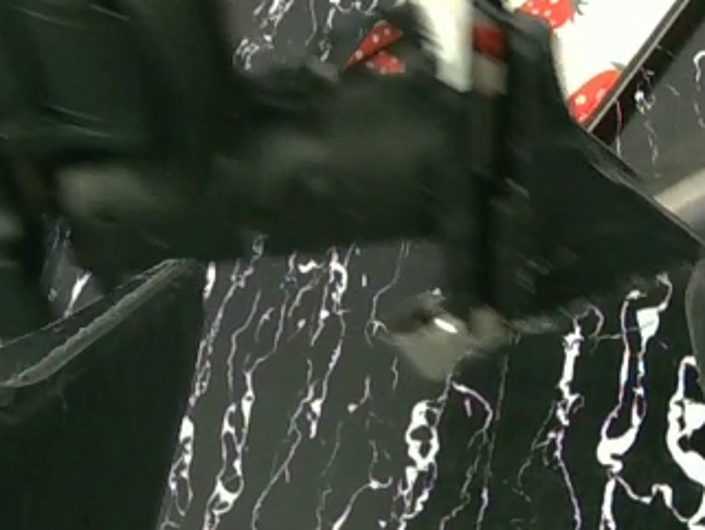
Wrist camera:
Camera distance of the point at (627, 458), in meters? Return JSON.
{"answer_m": 0.468}

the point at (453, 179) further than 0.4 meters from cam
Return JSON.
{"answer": false}

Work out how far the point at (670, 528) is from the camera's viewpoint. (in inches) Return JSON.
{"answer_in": 17.3}

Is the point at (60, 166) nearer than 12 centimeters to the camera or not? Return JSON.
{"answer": false}

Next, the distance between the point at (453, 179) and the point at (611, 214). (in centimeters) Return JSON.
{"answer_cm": 6.3}

